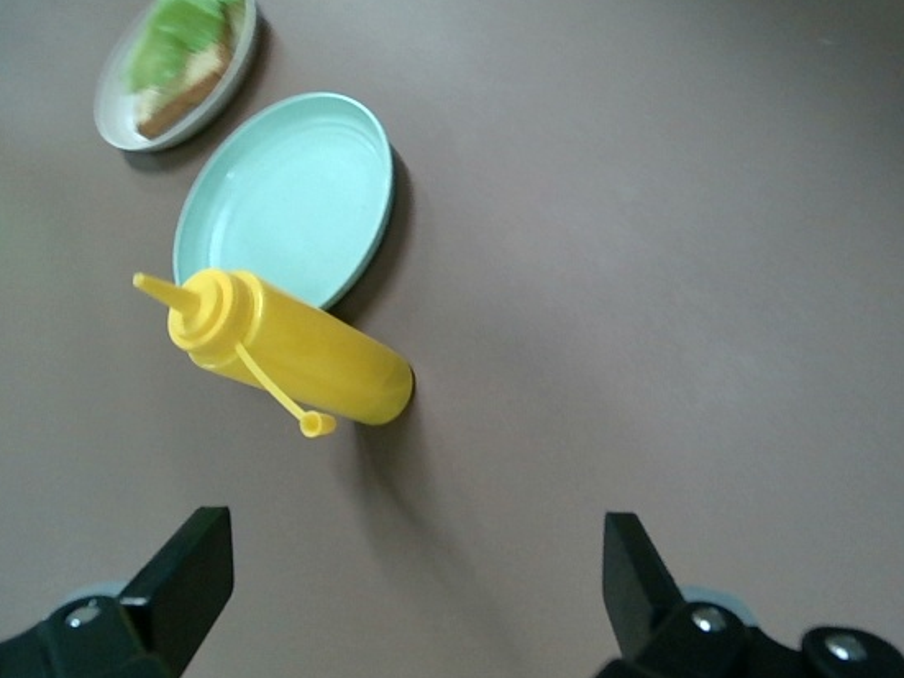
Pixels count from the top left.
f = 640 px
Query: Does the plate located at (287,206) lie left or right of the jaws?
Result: Left, no doubt.
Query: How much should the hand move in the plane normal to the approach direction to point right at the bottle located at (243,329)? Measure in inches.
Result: Move 3.3 inches to the left and 1.3 inches up.
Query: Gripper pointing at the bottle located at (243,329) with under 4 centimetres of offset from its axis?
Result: Nope
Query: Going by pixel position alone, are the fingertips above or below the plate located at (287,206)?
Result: The fingertips appear below the plate located at (287,206) in the 2D image.
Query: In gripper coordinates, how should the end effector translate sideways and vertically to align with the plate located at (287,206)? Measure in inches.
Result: Aligning the claw with the plate located at (287,206) in the end effector's frame takes 4.8 inches to the left and 3.5 inches up.
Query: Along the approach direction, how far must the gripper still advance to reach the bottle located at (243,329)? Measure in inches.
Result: 4.5 inches.
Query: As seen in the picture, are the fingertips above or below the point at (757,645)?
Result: In the picture, the fingertips are above the point at (757,645).
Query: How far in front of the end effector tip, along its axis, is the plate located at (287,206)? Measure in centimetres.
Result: Roughly 33.7 centimetres ahead of the tips.
